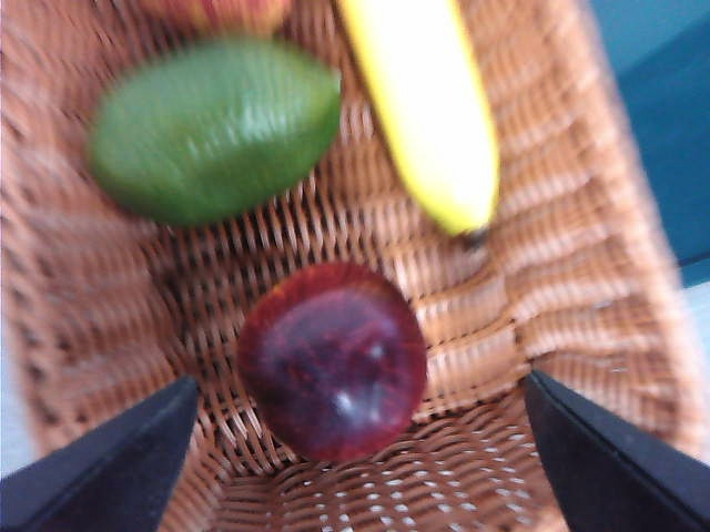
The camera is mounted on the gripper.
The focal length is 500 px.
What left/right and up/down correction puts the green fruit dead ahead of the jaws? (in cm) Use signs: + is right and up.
[-4.7, 5.7]
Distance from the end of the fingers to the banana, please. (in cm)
10.5
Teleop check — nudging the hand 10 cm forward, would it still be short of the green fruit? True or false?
false
